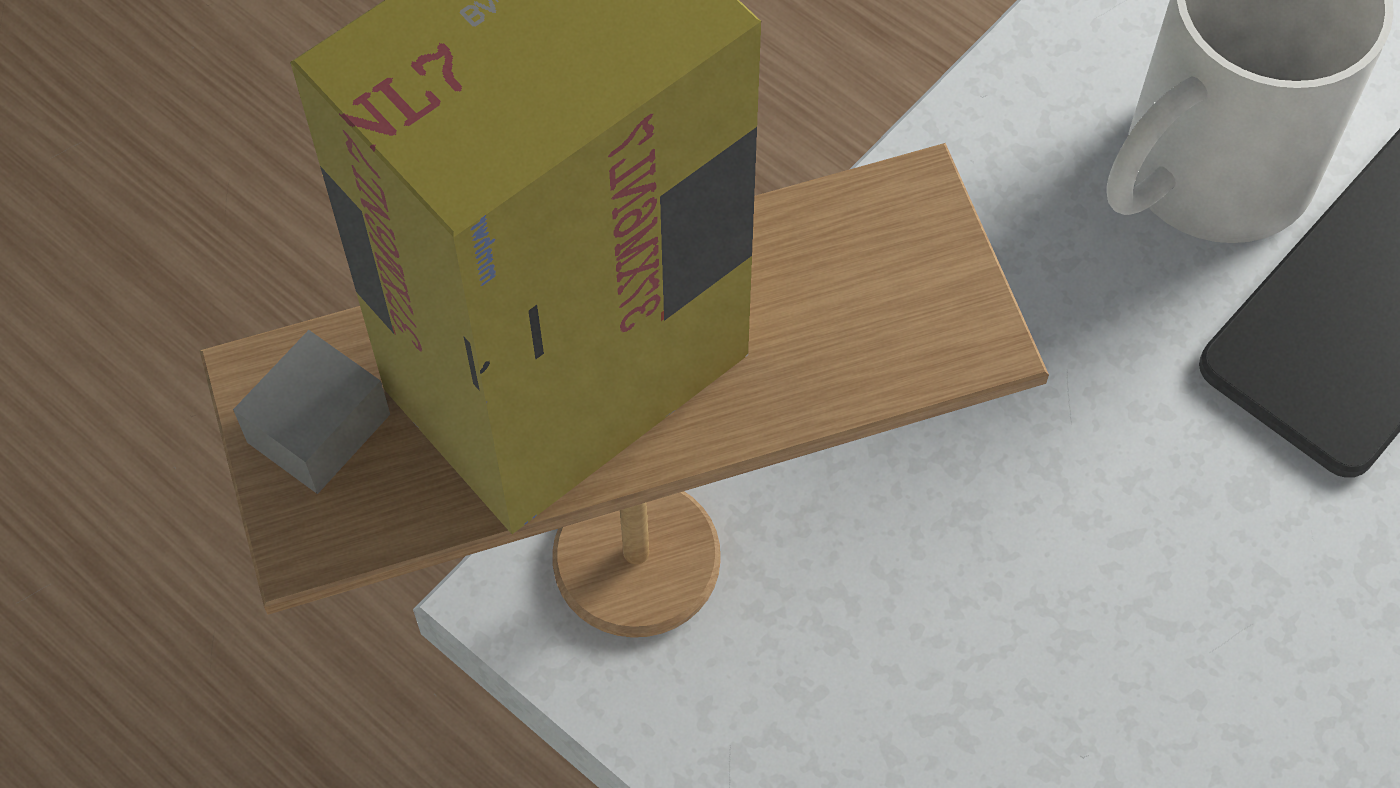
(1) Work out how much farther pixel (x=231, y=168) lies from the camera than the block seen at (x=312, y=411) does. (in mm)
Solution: 1254
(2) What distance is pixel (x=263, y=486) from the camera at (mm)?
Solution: 661
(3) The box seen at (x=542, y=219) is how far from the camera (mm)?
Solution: 523
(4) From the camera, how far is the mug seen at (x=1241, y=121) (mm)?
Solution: 812
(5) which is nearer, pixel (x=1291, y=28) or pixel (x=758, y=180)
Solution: pixel (x=1291, y=28)
